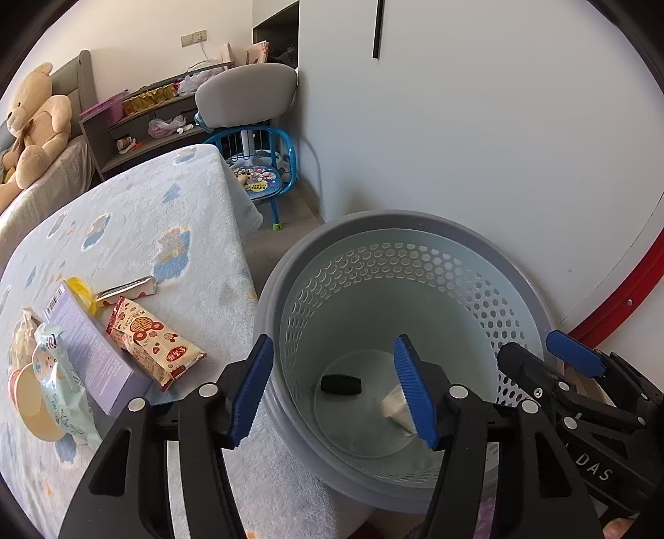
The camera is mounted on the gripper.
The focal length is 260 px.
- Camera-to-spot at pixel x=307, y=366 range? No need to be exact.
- roughly 290 millimeters
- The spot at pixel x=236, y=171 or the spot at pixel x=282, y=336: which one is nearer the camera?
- the spot at pixel x=282, y=336
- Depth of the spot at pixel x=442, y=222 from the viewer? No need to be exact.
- roughly 246 millimeters
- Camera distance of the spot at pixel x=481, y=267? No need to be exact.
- roughly 247 millimeters
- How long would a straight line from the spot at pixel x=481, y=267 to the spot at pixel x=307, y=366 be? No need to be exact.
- roughly 230 millimeters
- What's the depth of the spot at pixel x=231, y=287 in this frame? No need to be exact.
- roughly 212 millimeters
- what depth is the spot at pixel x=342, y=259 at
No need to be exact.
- roughly 254 millimeters
